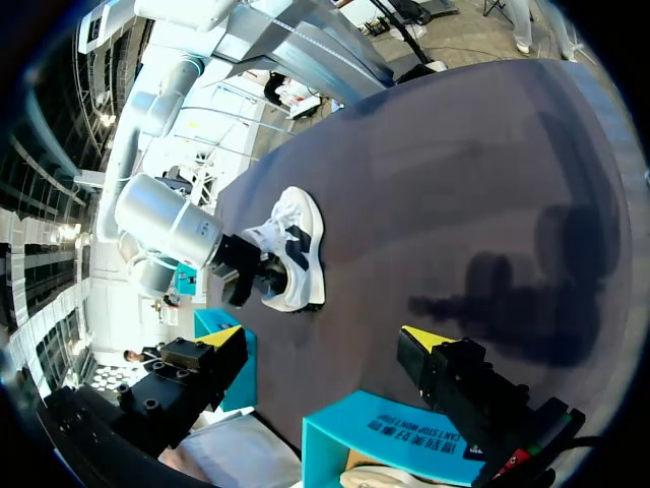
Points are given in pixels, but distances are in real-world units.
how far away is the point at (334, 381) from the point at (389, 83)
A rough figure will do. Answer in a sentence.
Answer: That's roughly 110 cm.
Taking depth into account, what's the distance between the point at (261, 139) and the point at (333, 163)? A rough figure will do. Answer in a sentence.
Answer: They're about 277 cm apart.
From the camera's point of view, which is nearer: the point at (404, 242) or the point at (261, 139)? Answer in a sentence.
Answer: The point at (404, 242) is closer.
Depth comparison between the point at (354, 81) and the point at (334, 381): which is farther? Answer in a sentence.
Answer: It would be the point at (354, 81).
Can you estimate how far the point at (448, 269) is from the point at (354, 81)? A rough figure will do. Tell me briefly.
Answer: About 77 cm.
